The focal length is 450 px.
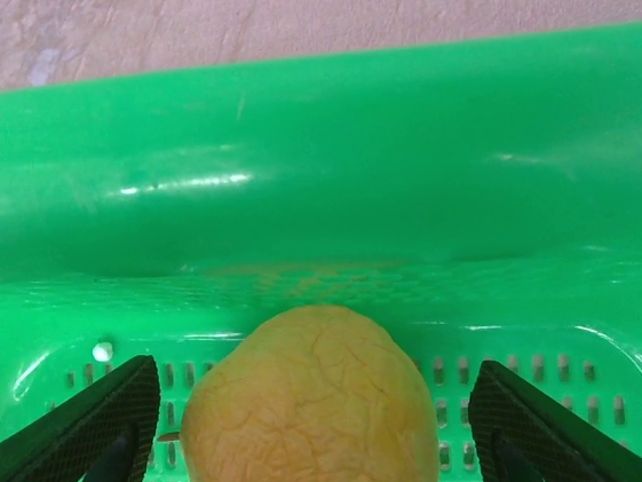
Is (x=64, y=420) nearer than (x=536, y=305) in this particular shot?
Yes

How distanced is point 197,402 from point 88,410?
0.020m

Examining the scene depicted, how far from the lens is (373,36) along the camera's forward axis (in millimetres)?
130

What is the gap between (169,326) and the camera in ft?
0.437

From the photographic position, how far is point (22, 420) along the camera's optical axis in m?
0.137

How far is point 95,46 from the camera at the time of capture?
0.141 m

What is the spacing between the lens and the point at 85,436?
69 mm

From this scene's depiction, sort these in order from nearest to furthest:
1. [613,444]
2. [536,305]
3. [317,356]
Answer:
[613,444] → [317,356] → [536,305]

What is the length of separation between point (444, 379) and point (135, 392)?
0.081 metres

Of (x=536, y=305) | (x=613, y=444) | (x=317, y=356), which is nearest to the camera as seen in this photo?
(x=613, y=444)

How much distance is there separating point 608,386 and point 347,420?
8.3 cm

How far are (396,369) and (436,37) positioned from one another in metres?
0.094

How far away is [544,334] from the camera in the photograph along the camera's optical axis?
12.2 centimetres

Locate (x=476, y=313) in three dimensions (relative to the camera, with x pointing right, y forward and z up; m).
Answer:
(0.042, 0.122, -0.019)

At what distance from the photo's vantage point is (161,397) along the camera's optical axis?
0.443ft

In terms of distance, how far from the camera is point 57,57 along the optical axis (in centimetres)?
14.2

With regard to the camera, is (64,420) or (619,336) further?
(619,336)

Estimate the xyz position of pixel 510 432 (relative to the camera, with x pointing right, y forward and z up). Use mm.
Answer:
(34, 81, -34)

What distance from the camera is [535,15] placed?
0.125 metres

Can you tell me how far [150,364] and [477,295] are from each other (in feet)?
0.261

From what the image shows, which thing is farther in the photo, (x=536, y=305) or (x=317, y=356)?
(x=536, y=305)

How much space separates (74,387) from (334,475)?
0.102 meters

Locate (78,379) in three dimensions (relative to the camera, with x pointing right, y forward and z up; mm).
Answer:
(-75, 139, -43)
